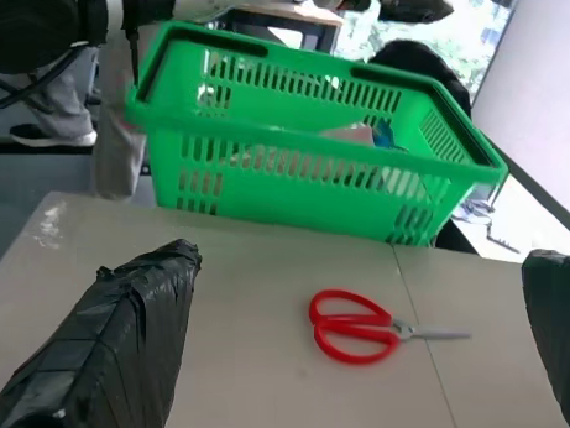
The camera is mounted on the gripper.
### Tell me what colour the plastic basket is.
The plastic basket is bright green.

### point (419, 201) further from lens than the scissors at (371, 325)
yes

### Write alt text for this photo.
A pair of red-handled scissors lies on a pale tabletop in front of a green plastic basket, with black-wrapped gripper fingers at the edges.

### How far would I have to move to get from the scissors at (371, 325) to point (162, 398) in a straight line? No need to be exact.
16 inches

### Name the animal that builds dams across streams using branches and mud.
The beaver

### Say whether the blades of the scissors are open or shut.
Shut

